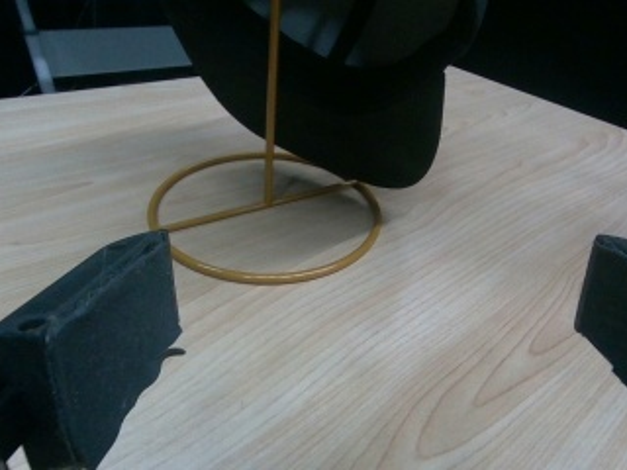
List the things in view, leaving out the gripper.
A cap, a wire stand, a wooden table
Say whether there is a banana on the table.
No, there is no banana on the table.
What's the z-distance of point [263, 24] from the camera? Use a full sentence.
Measured from the camera, point [263, 24] is 252 mm away.
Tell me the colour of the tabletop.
The tabletop is a light beige wood colour.
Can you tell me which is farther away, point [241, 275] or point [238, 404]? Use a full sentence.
Comparing how far point [241, 275] and point [238, 404] are from the camera, the farther is point [241, 275].
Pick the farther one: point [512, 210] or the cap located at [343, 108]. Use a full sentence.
Checking point [512, 210] against the cap located at [343, 108], the farther from the camera turns out to be point [512, 210].
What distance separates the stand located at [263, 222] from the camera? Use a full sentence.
The stand located at [263, 222] sits 292 mm from the camera.
